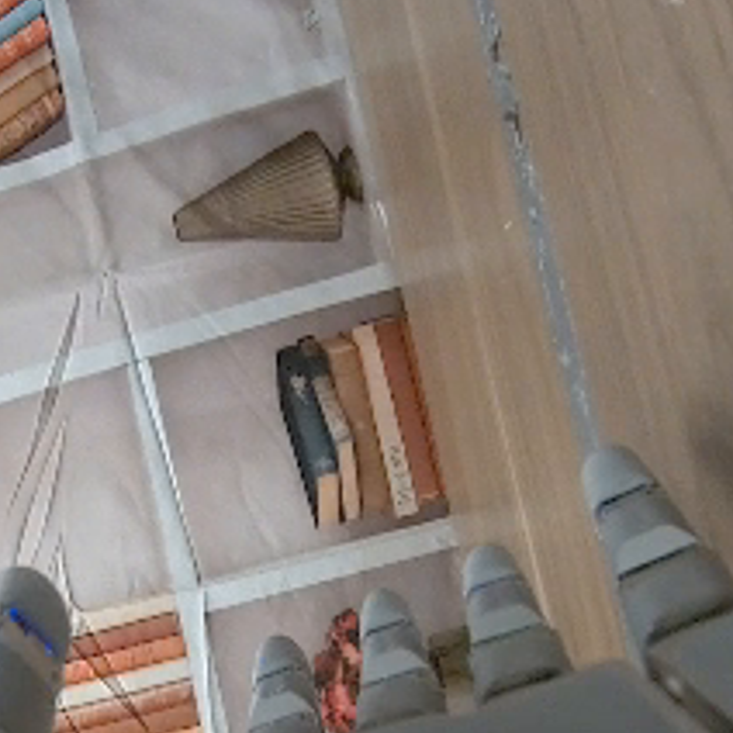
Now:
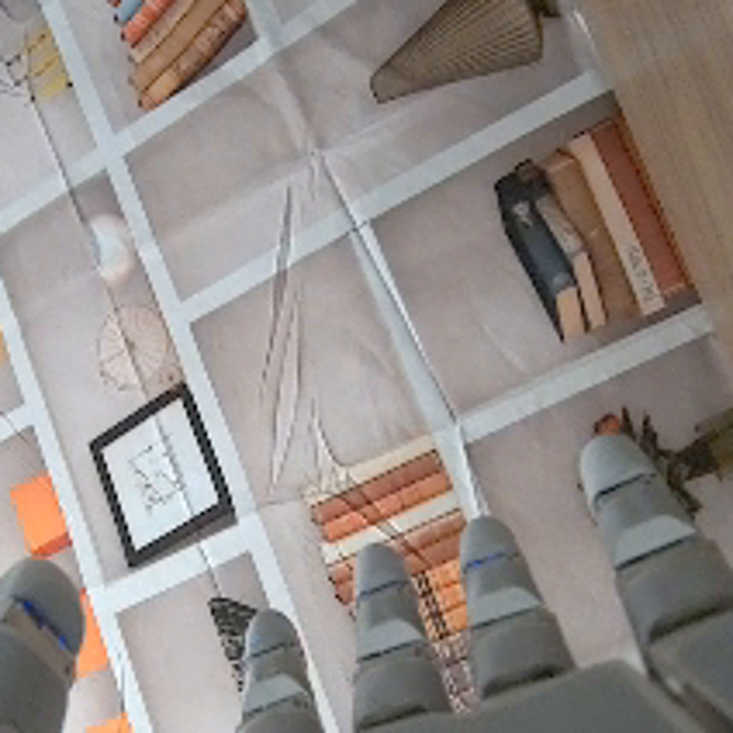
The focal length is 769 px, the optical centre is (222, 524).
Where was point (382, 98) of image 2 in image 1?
[182, 236]
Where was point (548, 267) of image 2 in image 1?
[313, 449]
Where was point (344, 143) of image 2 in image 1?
[138, 272]
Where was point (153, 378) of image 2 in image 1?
out of view
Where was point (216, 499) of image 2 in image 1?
out of view
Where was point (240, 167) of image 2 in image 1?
[30, 267]
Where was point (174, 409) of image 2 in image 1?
out of view
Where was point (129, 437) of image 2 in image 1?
out of view
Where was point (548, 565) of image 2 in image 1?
out of view
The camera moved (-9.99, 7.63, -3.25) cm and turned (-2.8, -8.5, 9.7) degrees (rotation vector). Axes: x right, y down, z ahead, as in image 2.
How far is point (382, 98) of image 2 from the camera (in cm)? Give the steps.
In image 1: (182, 236)
Lens distortion: small, but non-square pixels can throw off triangulation
Estimated depth ≈ 57.4 cm
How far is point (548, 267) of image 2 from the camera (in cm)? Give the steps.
In image 1: (313, 449)
Lens distortion: small, but non-square pixels can throw off triangulation
Estimated depth ≈ 53.7 cm
